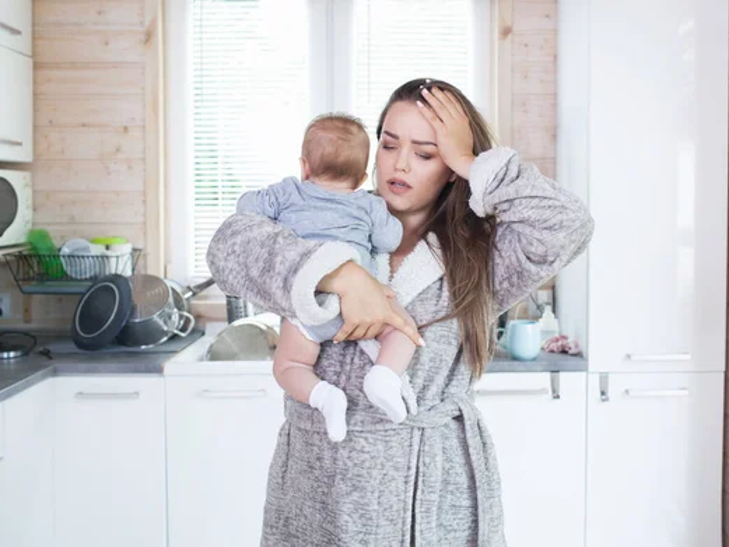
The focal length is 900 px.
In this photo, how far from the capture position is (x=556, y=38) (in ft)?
10.4

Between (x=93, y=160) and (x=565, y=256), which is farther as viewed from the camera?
(x=93, y=160)

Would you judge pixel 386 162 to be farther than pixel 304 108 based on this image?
No

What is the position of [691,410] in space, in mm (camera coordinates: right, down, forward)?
(1002, 419, 2727)

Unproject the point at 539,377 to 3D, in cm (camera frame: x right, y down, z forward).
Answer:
(53, 32, 272)

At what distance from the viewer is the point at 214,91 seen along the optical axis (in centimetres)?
326

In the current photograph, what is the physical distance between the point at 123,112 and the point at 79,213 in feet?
1.30

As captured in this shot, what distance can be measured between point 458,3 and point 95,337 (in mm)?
1718

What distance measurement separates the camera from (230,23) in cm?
324

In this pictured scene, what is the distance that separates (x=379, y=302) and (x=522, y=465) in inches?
61.2

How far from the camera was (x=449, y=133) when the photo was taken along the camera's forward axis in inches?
57.8

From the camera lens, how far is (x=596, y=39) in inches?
107

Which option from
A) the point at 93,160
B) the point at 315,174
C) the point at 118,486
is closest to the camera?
the point at 315,174

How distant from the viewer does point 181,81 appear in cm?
325

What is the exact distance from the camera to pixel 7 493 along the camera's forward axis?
7.69 ft

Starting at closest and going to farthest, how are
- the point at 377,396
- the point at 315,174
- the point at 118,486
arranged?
the point at 377,396 → the point at 315,174 → the point at 118,486

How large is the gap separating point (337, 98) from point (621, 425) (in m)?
1.50

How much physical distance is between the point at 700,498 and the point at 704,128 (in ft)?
3.72

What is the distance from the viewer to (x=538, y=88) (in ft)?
10.4

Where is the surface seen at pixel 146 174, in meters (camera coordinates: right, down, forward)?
(-0.78, -0.36, 3.21)

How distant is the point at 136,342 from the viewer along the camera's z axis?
2886 millimetres

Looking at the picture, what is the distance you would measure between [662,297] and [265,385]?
123cm

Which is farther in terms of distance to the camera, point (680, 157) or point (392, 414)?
point (680, 157)
